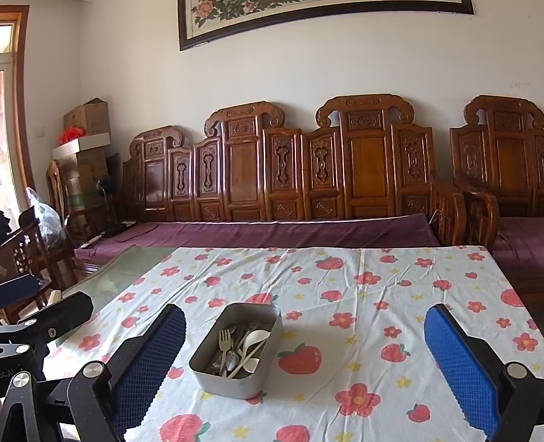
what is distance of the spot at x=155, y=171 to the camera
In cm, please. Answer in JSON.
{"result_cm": 195.1}
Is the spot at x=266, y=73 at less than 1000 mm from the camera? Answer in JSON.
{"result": false}
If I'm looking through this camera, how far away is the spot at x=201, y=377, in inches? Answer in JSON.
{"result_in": 16.7}
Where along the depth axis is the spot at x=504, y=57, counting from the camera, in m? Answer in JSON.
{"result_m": 1.042}
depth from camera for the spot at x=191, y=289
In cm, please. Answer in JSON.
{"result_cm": 79.9}
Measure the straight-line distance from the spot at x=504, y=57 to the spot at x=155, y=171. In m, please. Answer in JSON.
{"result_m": 2.319}
